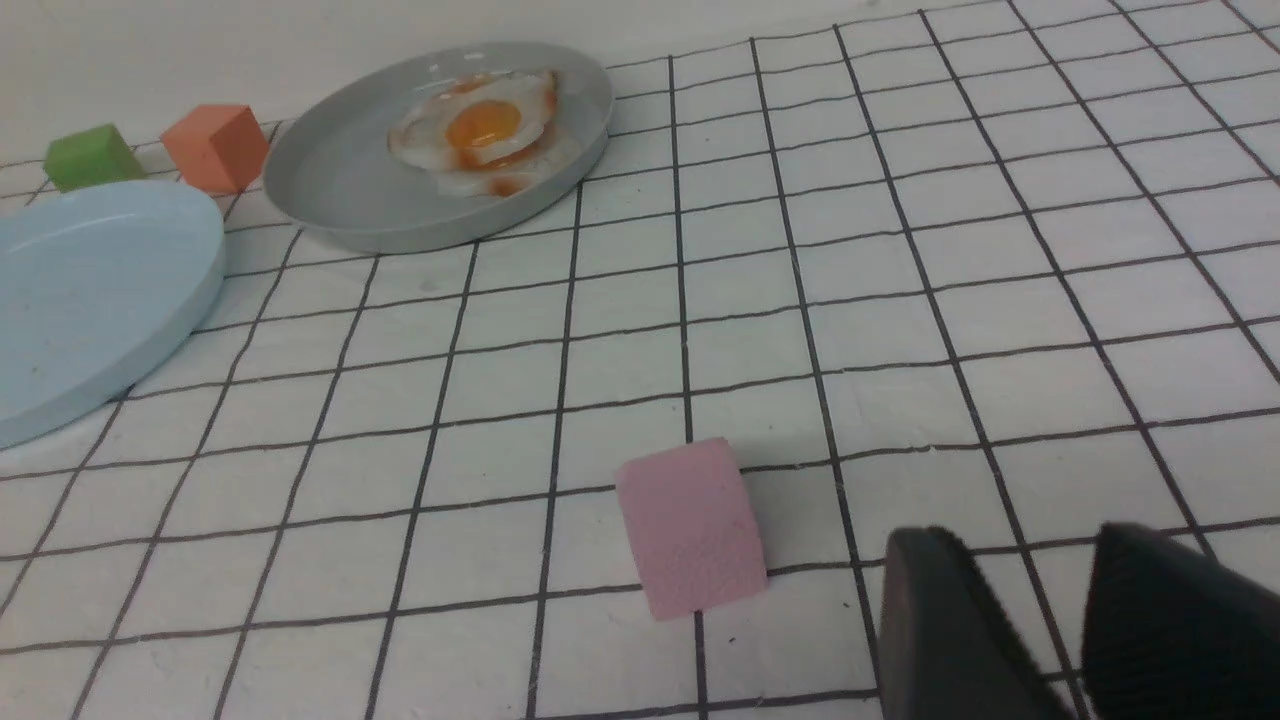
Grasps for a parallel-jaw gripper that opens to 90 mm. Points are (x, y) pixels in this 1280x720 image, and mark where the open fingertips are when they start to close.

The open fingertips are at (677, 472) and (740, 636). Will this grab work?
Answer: Yes

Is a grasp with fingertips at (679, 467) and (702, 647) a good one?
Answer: Yes

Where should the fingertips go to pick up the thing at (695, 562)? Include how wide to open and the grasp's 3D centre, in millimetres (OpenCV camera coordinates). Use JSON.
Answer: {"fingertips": [[602, 577], [786, 524]], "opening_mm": 57, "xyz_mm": [11, 52, 272]}

